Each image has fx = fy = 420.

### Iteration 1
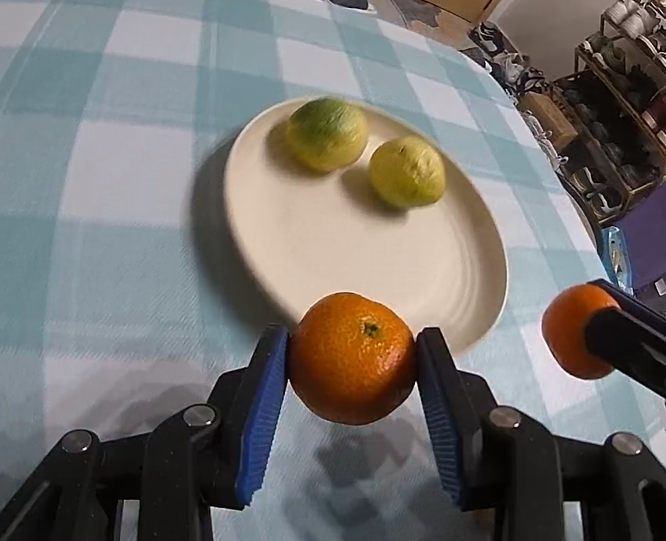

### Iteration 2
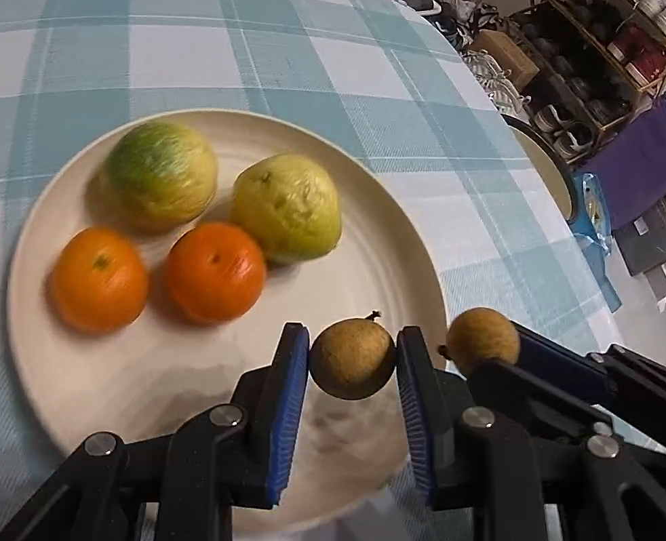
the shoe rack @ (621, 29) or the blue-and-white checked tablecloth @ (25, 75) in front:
the blue-and-white checked tablecloth
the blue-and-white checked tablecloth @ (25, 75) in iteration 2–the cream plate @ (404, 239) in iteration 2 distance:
292mm
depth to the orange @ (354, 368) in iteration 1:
110mm
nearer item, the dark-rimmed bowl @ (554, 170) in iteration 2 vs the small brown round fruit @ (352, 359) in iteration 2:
the small brown round fruit
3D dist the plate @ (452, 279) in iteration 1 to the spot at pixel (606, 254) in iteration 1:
773mm
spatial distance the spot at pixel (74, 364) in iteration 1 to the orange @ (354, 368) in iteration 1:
155mm
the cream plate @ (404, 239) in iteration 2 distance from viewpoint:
254mm
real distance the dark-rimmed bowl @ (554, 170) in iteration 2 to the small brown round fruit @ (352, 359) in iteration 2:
847mm
